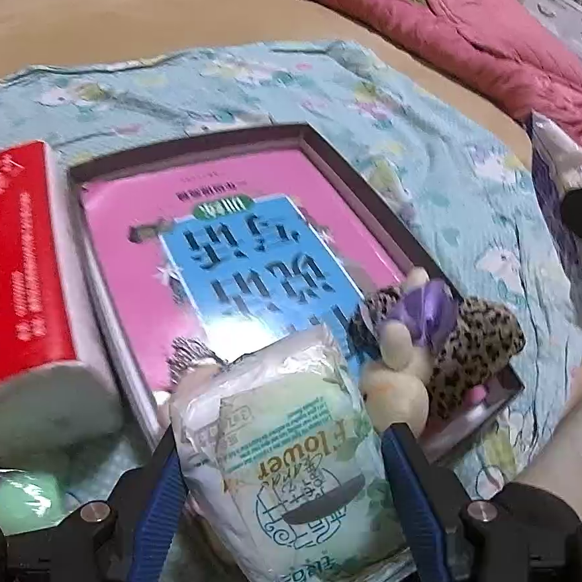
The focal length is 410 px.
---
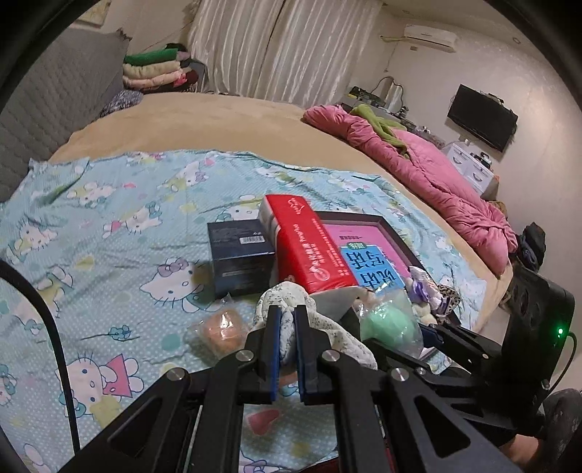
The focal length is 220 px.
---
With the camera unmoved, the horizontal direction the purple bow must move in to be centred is right.
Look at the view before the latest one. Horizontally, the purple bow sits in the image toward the right.
